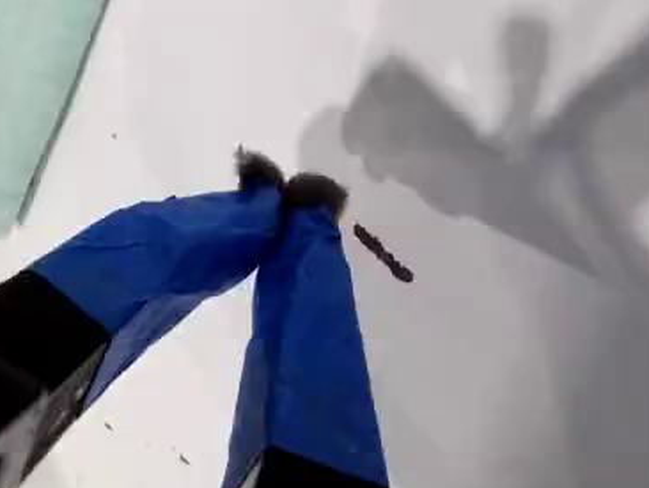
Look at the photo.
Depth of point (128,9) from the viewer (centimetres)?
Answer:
Roughly 23.7 cm.
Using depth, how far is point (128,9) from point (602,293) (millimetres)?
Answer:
Roughly 146 mm.
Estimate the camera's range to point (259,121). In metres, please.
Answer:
Roughly 0.212 m.
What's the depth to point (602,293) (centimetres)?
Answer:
Roughly 16.5 cm.
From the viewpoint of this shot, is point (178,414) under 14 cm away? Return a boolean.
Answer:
False
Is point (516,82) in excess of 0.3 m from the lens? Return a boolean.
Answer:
False
